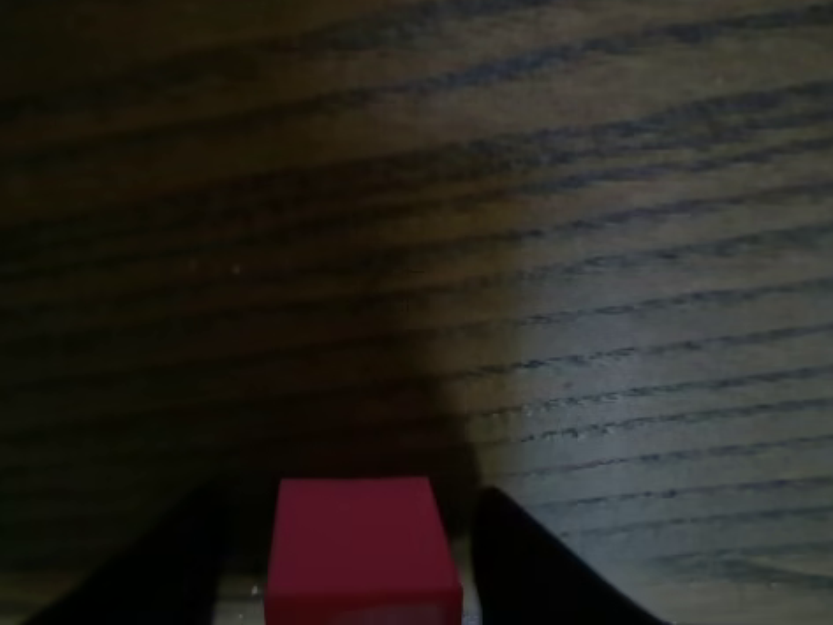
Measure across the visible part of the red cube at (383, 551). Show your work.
Physical span ≈ 2.5 cm
Edges: (272, 551), (448, 551)
Apparent span = 448 − 272 = 176 px
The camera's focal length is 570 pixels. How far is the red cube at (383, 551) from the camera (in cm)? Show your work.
Distance from the camera = focal length × physical span ÷ apparent span = 570 × 2.5 ÷ 176 = 8.1 cm
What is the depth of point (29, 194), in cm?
8.7
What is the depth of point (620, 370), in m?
0.10
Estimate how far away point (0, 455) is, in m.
0.10
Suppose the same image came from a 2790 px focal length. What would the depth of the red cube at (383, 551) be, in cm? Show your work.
Distance from the camera = focal length × physical span ÷ apparent span = 2790 × 2.5 ÷ 176 = 39.6 cm
